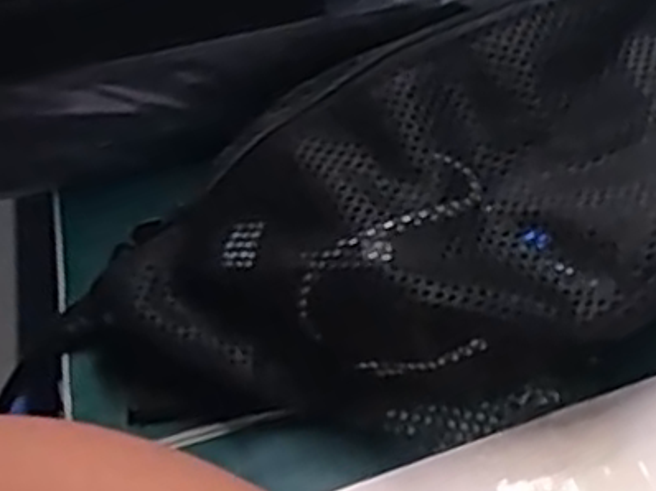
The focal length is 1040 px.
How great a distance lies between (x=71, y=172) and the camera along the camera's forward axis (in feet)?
1.448

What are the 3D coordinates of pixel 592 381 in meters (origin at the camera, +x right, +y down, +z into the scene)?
(0.088, 0.045, 0.340)

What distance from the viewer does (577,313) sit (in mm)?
313

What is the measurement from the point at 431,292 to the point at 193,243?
3.65 inches

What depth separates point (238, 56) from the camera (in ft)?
1.394

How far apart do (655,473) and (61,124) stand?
26.2 centimetres

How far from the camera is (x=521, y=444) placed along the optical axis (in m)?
0.327

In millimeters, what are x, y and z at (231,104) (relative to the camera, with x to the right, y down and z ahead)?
(-39, -59, 440)

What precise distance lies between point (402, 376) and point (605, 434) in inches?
2.65

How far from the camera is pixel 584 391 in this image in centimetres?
33.9

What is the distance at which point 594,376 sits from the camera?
341 millimetres

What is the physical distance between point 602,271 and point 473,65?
0.285 ft

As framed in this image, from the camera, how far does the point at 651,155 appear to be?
0.340 m

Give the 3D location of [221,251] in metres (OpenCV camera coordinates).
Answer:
(-0.034, 0.002, 0.354)

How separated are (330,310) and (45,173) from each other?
0.547 ft

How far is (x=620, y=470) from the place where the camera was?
31.5 cm

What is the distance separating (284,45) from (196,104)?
1.73 inches

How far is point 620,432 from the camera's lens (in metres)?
0.325
